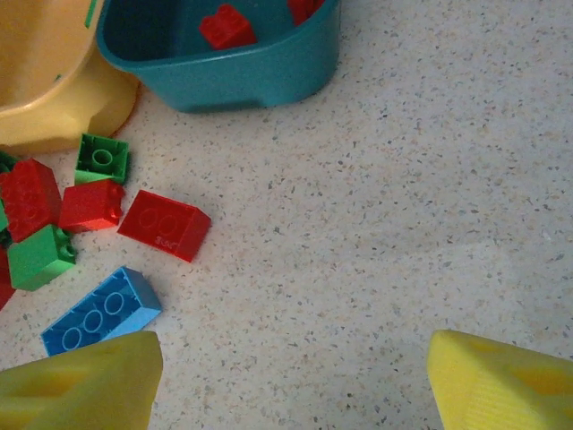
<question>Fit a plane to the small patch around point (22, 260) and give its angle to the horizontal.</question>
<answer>1 degree.</answer>
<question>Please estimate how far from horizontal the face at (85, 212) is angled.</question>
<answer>2 degrees.</answer>
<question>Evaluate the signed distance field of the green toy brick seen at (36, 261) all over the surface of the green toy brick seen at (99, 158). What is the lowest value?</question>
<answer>33mm.</answer>
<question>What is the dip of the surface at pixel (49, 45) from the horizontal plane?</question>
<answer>2 degrees.</answer>
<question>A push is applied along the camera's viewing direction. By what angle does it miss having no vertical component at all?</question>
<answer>64 degrees.</answer>
